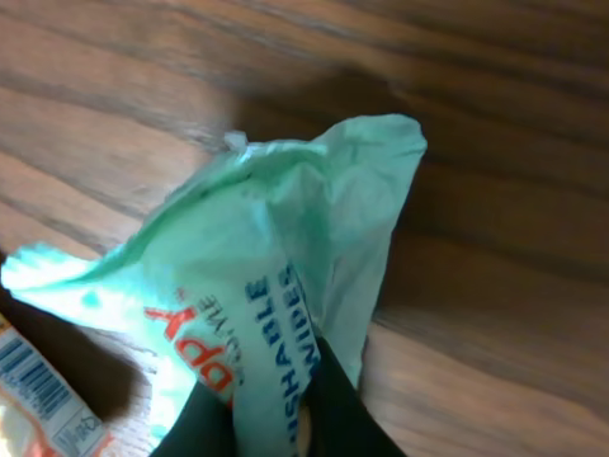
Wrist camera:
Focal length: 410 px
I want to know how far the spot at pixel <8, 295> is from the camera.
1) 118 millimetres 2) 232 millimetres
1

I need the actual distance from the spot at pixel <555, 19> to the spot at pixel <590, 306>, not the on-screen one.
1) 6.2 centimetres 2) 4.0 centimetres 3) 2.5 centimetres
1

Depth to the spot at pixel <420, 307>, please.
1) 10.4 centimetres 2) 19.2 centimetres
1

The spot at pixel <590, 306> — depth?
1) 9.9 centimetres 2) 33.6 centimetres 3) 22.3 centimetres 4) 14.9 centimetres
1

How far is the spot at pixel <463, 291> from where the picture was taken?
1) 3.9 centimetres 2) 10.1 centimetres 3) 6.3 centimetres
2

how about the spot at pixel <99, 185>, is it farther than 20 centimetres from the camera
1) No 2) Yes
1

